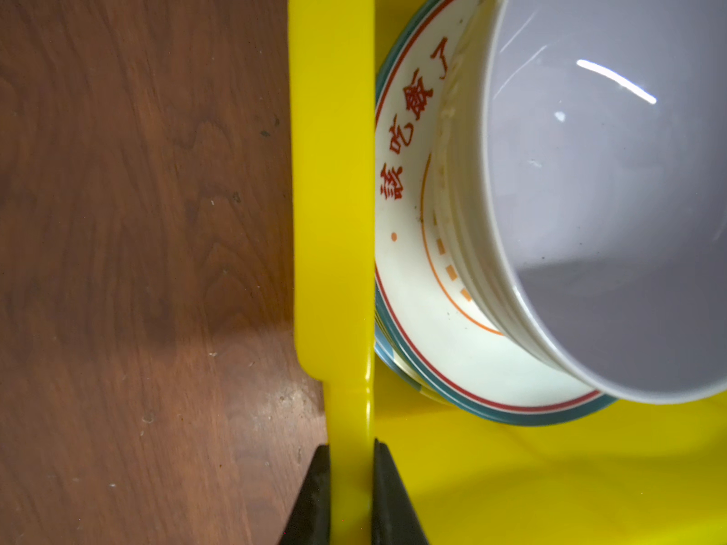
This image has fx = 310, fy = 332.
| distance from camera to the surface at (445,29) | 0.13 meters |
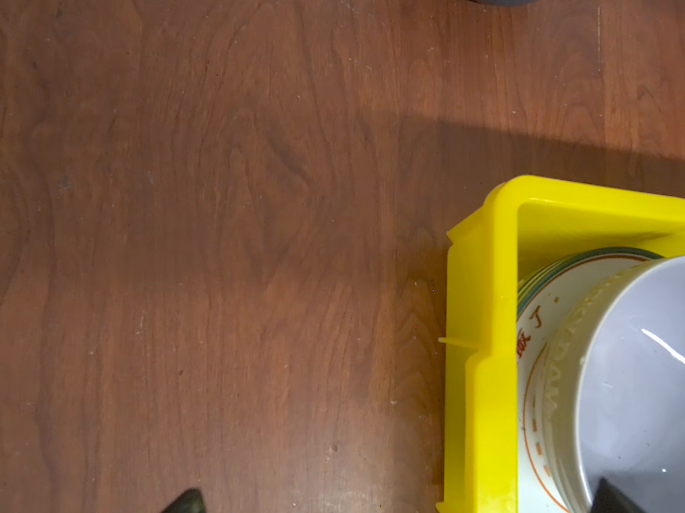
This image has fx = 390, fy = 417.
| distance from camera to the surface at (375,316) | 0.25 meters |
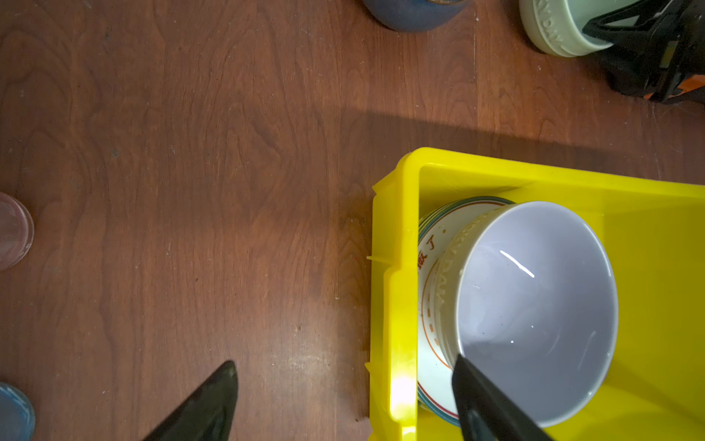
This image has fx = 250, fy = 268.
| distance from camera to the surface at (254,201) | 0.23 meters |
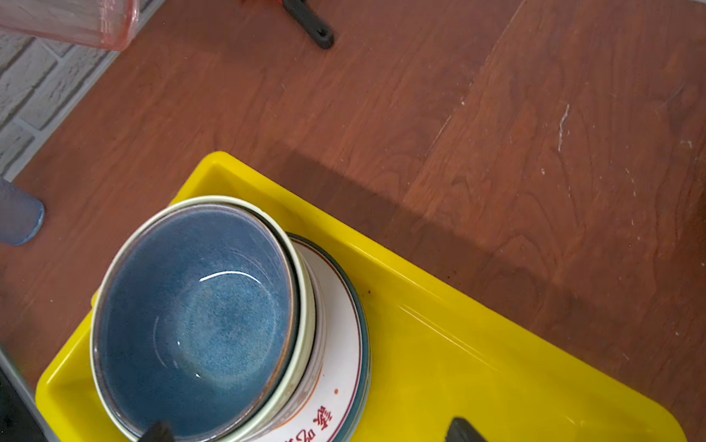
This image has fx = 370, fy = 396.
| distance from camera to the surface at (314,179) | 0.41 meters |
